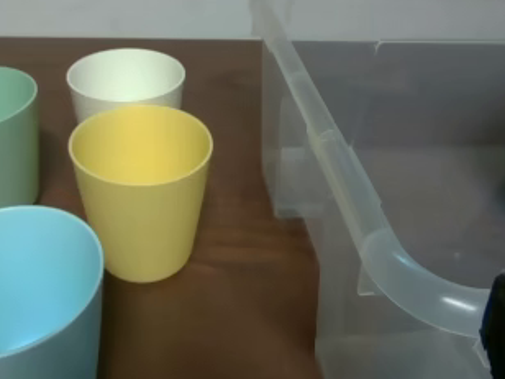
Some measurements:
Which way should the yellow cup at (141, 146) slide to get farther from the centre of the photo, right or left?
left
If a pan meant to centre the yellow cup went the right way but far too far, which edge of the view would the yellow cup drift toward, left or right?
right
